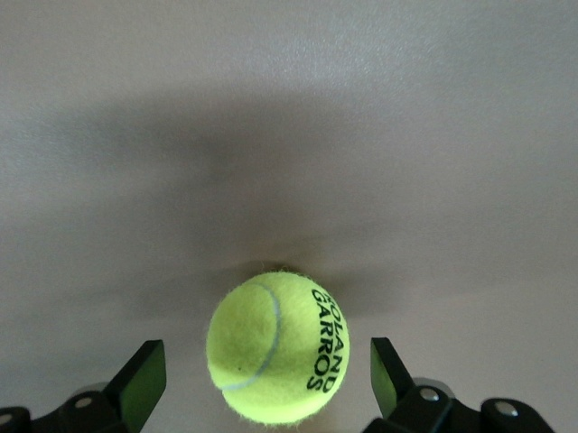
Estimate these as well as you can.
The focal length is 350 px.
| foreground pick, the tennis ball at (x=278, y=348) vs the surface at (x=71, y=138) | The tennis ball at (x=278, y=348) |
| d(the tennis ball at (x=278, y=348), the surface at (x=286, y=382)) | 14 mm |
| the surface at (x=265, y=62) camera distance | 159 mm |
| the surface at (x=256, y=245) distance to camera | 187 mm |
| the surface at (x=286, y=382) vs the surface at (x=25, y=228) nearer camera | The surface at (x=286, y=382) |
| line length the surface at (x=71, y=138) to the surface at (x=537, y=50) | 223 mm |
